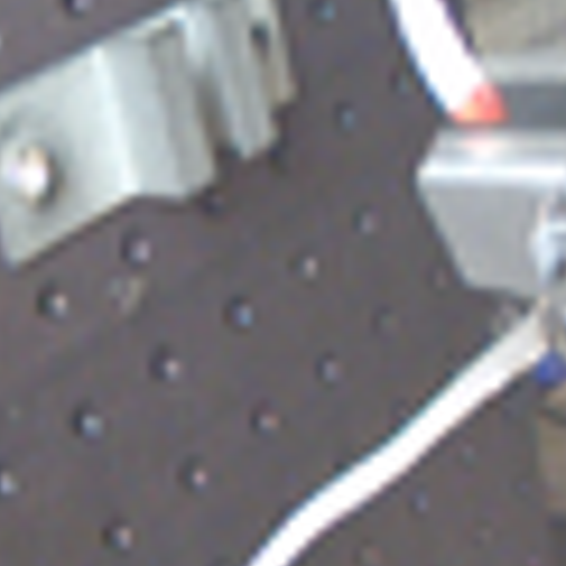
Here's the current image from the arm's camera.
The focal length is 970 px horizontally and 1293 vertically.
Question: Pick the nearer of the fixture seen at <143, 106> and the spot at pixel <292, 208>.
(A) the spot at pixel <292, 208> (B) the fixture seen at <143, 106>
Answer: B

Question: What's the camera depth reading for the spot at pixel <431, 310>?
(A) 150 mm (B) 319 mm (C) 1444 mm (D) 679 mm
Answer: B

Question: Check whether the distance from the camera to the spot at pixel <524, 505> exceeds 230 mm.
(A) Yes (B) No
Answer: A

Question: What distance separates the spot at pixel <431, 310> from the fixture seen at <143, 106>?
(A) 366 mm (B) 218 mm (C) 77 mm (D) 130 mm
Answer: D

